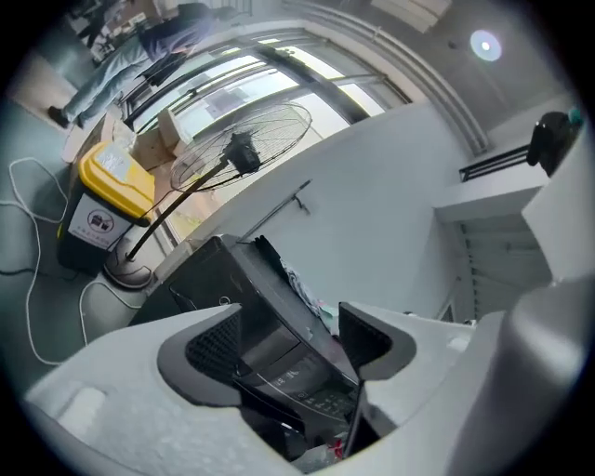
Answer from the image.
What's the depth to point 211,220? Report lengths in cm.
87 cm.

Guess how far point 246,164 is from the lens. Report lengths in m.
0.71 m.

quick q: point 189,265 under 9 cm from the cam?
No.

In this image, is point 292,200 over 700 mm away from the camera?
Yes.

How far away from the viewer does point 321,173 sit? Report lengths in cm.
99 cm.

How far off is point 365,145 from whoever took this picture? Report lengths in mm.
1053 mm.

